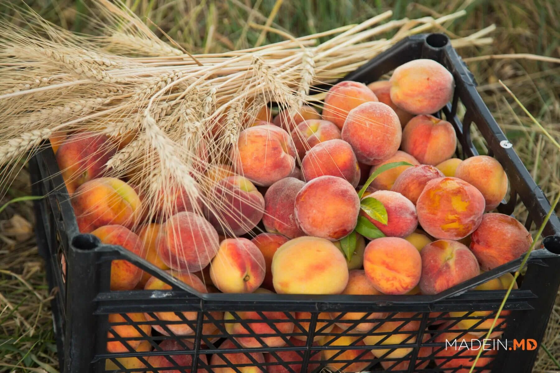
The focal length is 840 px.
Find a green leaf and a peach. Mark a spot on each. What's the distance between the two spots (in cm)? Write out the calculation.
Green leaf: at (379, 172), depth ≈ 90.3 cm
Peach: at (310, 267), depth ≈ 81.8 cm
Difference across the image ≈ 12.2 cm
Depth difference = 90.3 − 81.8 = 8.5 cm
Straight-line distance = √(difference across the image² + depth difference²) = √(12.2² + 8.5²) = 14.9 cm
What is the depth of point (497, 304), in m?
0.82
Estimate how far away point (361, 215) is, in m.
0.88
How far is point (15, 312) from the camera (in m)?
1.08
